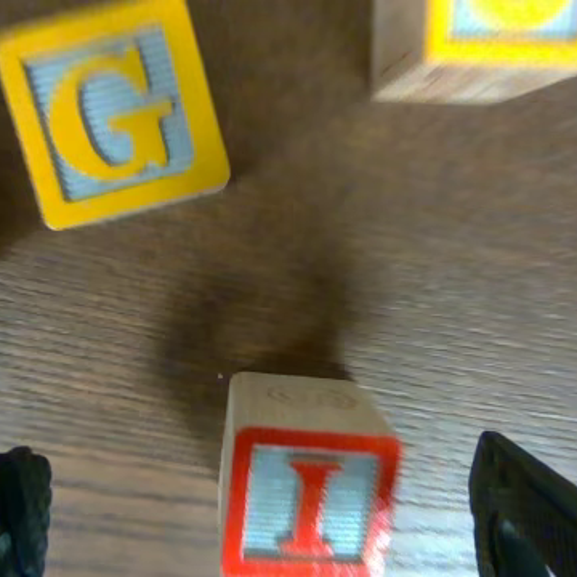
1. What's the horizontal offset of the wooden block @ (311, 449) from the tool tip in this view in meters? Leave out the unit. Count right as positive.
0.013
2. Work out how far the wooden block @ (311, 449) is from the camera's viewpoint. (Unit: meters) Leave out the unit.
0.091
